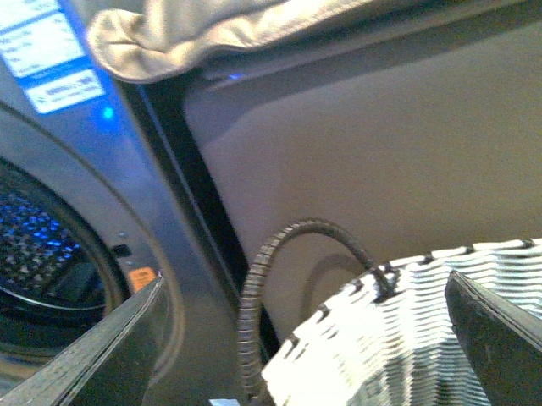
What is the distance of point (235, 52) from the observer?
8.92 inches

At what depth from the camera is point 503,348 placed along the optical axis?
7.8 cm

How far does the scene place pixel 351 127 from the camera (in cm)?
27.2

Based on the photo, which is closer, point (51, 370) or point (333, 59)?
point (51, 370)

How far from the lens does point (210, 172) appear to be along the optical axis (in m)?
0.317

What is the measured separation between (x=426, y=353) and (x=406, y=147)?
8.39 inches

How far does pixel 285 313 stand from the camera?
402mm

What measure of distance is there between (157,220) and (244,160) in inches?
4.02

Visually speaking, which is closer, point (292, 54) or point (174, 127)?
point (292, 54)

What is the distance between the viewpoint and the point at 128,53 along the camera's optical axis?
0.757 ft

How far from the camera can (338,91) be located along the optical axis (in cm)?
26.0

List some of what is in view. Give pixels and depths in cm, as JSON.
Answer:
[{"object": "dark wrapped handle", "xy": [279, 245], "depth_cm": 22.4}, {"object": "white-and-black woven basket", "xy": [381, 347], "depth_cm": 31.2}]

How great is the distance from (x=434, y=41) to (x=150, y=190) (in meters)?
0.255

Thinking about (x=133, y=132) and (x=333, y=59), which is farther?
(x=133, y=132)

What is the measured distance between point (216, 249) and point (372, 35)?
24.2 cm

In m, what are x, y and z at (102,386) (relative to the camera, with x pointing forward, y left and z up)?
(0.069, 0.035, -0.037)

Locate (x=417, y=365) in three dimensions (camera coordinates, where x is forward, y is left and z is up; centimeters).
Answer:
(34.6, -15.1, -16.5)

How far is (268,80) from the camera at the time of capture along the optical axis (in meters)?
0.264
